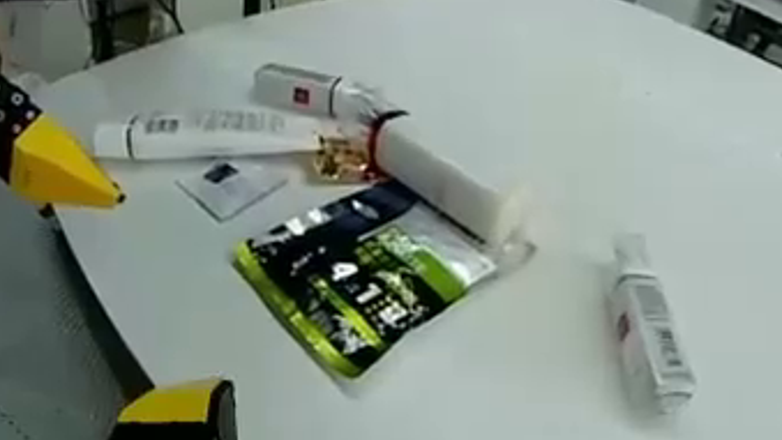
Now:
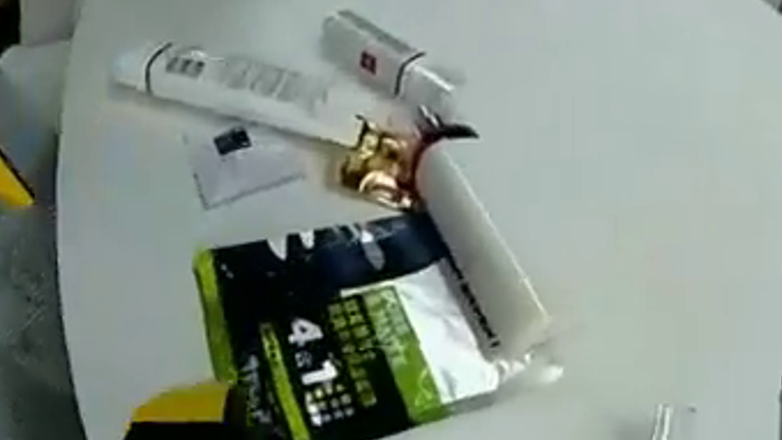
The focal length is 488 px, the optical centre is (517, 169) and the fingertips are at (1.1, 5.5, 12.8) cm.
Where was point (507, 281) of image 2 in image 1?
[475, 192]
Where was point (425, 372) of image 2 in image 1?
[443, 269]
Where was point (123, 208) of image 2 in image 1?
[146, 243]
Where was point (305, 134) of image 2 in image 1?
[277, 152]
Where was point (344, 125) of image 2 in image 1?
[307, 137]
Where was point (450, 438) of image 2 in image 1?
[480, 306]
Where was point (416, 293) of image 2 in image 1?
[412, 225]
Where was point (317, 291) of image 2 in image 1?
[341, 243]
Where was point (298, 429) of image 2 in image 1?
[369, 335]
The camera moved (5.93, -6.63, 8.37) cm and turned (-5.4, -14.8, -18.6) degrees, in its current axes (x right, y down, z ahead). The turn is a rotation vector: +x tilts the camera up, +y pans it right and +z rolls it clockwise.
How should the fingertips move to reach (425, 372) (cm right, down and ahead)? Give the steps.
Same point in image 1: (443, 269)
Lens distortion: too large to triangulate
Depth: about 21.0 cm
Right of the camera: about -4.3 cm
Down from the camera: about 9.4 cm
From the fingertips = (right, down, depth) - fingertips = (-4.3, 9.4, 21.0) - (1.1, 5.5, 12.8) = (-5.4, 3.9, 8.2) cm
Between the fingers? no
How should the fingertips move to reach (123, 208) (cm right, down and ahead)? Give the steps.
Same point in image 1: (146, 243)
Lens distortion: too large to triangulate
Depth: about 20.9 cm
Right of the camera: about -22.3 cm
Down from the camera: about 2.2 cm
From the fingertips = (right, down, depth) - fingertips = (-22.3, 2.2, 20.9) - (1.1, 5.5, 12.8) = (-23.4, -3.3, 8.1) cm
Between the fingers? no
